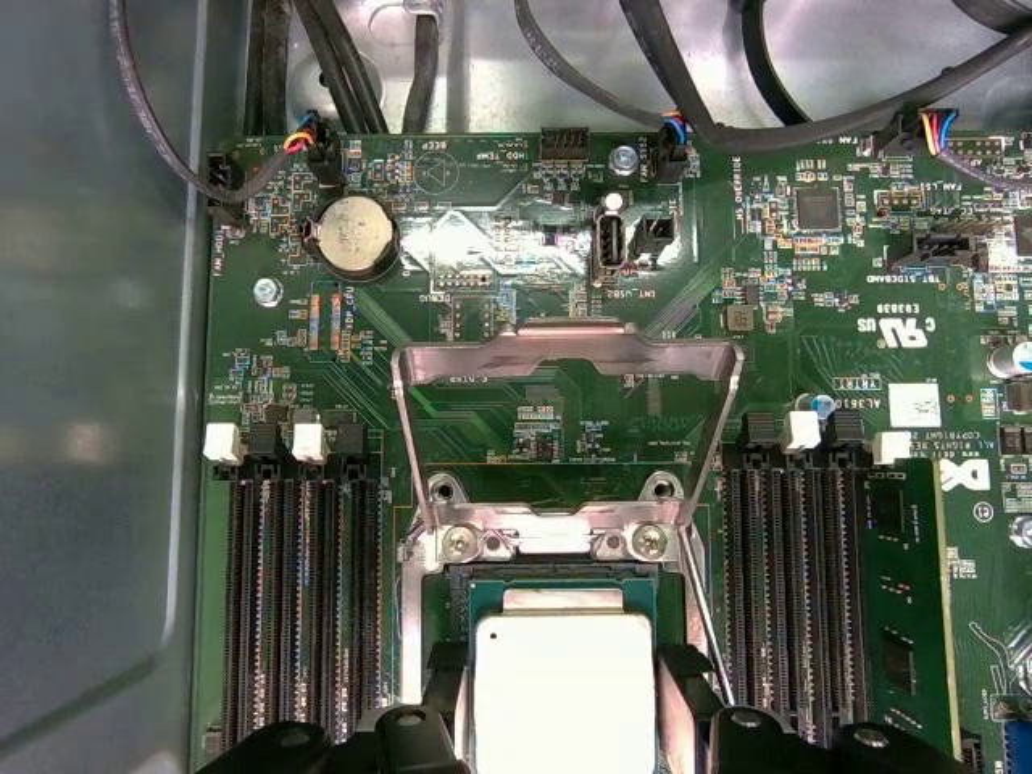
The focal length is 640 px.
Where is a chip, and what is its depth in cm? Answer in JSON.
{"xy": [818, 213], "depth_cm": 17.0}
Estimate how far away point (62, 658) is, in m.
0.117
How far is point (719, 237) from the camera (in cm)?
17.0
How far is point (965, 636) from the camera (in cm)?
15.9
